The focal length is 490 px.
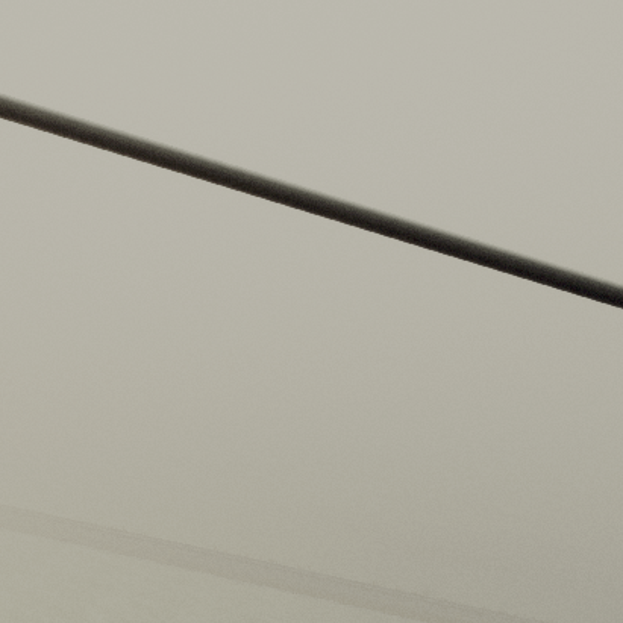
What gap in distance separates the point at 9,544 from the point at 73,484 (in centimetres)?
3365

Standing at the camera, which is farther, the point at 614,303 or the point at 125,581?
the point at 125,581

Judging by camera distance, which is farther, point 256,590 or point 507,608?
point 507,608

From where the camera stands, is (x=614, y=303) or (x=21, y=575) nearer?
(x=614, y=303)

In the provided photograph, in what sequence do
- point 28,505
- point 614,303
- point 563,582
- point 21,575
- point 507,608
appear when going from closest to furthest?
point 614,303 < point 21,575 < point 28,505 < point 507,608 < point 563,582

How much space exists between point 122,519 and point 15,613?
100.0 ft

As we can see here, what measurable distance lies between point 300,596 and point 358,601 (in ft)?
15.9

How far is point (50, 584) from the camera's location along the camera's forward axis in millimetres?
28094

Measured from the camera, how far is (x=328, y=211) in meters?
1.50

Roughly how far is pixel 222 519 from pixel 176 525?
1249 cm

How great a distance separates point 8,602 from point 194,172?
3211 cm

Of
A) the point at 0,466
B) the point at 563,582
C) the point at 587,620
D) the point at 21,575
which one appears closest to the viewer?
the point at 21,575
